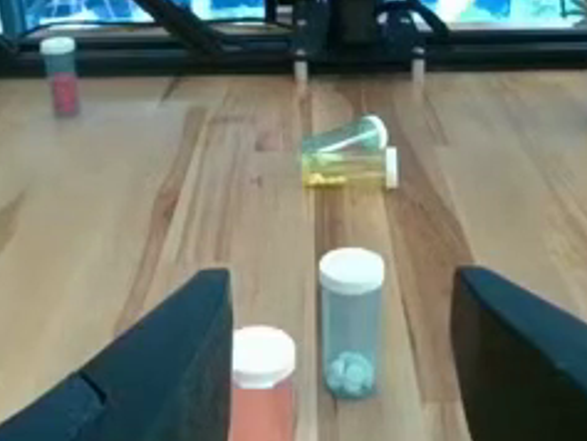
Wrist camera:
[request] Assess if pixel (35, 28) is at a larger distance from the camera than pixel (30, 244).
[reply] yes
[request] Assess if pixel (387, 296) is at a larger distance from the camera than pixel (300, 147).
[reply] no
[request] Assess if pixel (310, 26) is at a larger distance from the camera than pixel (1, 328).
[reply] yes
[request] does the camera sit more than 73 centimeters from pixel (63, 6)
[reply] yes
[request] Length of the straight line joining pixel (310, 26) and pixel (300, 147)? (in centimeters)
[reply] 20.6 centimeters
